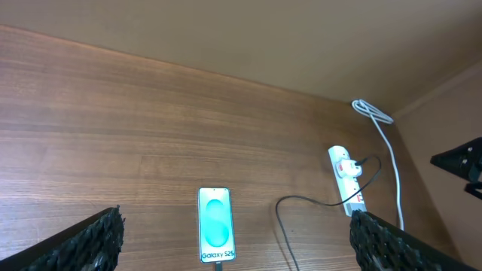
* **jaw tips to the phone forward along the gripper's axis:** 28.5 centimeters.
* **shift to point the gripper at the phone:** 5.1 centimeters left, 31.5 centimeters down.
